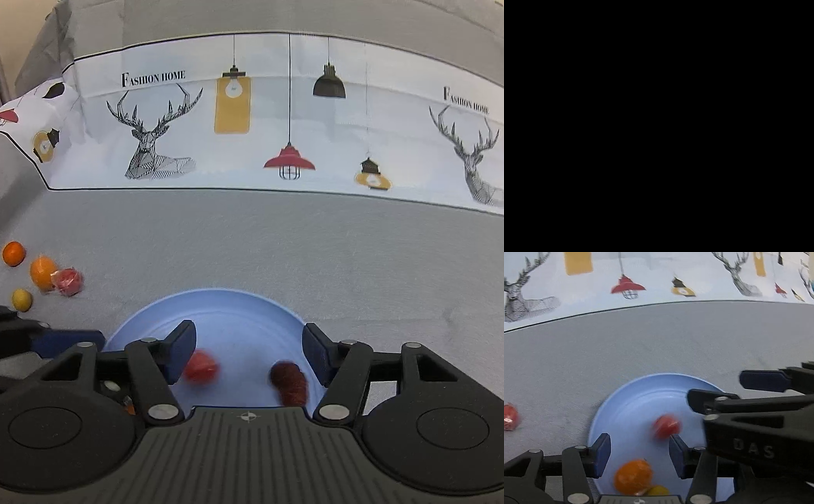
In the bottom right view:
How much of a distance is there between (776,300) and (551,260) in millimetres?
715

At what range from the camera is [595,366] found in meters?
0.298

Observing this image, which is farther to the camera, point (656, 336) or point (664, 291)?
point (664, 291)

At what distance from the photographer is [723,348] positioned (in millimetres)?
378

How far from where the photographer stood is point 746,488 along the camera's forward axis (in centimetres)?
6.2

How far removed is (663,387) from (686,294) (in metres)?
0.308

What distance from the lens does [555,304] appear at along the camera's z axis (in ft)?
1.228

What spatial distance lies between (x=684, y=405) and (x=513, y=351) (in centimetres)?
28.8

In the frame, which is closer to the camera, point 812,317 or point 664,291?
point 664,291

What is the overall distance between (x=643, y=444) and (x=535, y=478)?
0.571ft

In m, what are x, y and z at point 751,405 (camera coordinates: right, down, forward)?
(0.049, 0.014, 0.102)

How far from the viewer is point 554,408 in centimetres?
24.1

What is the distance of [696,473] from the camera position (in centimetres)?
7.8

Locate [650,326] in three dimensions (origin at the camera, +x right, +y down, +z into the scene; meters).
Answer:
(-0.015, -0.096, 0.381)

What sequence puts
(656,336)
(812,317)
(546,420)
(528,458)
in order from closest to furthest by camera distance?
(528,458) → (546,420) → (656,336) → (812,317)

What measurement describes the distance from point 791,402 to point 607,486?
0.587 feet

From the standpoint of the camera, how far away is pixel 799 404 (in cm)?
9.3

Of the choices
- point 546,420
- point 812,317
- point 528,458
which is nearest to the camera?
point 528,458

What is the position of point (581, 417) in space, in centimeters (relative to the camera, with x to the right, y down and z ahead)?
(-9.5, 4.8, 24.2)

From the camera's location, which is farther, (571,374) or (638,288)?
(638,288)

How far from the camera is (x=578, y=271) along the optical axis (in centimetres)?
40.2

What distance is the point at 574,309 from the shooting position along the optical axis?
378 millimetres

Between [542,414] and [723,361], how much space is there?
29.9 cm
